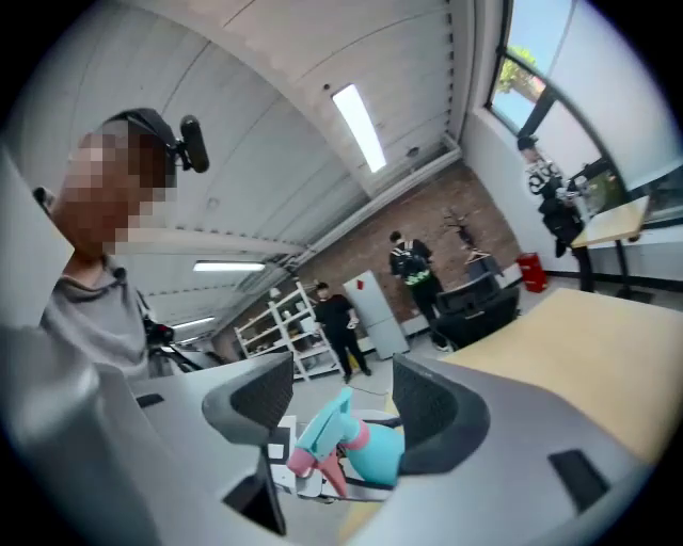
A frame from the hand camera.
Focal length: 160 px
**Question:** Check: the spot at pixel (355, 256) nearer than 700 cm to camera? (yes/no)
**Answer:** Yes

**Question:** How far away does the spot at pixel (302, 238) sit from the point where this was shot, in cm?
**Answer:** I'd estimate 349.5 cm.

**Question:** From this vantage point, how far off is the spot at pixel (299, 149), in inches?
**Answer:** About 59.2 in.

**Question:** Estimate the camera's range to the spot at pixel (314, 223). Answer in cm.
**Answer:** I'd estimate 314.7 cm.

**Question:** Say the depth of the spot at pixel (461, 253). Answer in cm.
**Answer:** Close to 248.2 cm.

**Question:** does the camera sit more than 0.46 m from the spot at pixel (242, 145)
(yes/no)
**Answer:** Yes

